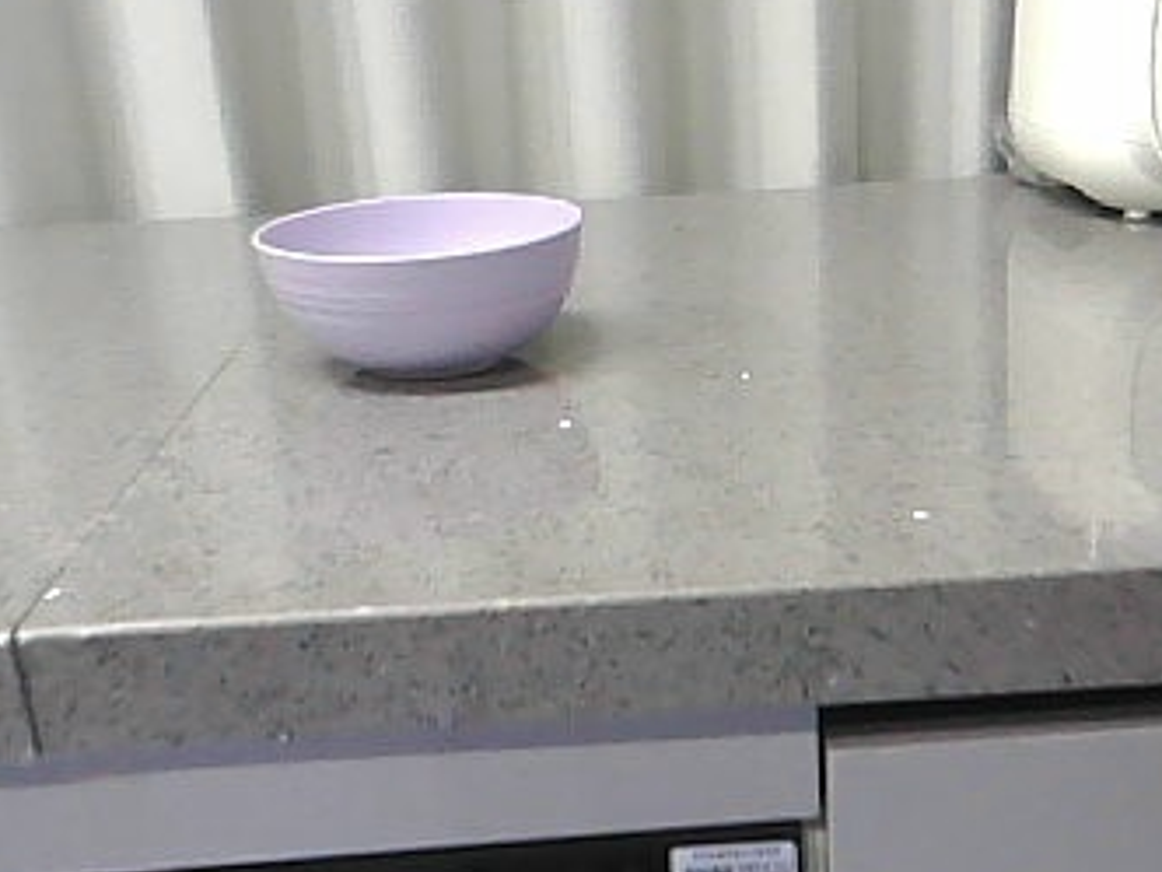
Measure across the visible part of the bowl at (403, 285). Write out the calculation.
Real size ≈ 11.5 cm
Edge pixels: (271, 285), (568, 285)
Size in pixels = 568 − 271 = 297 px
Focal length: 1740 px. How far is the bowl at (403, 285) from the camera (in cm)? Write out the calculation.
Distance from the camera = focal length × real size ÷ size in pixels = 1740 × 11.5 ÷ 297 = 67.4 cm
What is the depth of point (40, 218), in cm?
108.9
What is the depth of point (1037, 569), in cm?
49.8
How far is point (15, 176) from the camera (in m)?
1.073
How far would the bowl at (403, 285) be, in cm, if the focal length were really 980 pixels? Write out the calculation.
Distance from the camera = focal length × real size ÷ size in pixels = 980 × 11.5 ÷ 297 = 37.9 cm
